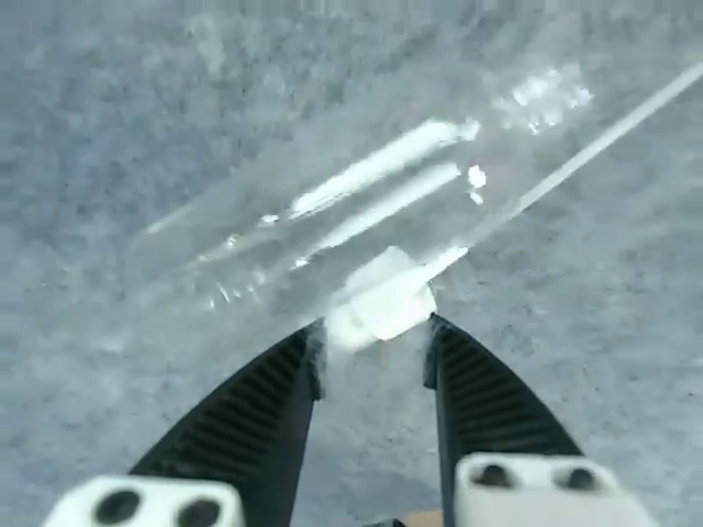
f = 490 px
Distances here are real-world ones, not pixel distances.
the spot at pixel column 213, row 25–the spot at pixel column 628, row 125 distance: 111mm
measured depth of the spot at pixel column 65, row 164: 141mm
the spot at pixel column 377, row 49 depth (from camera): 125mm
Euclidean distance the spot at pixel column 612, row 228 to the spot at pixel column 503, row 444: 87mm
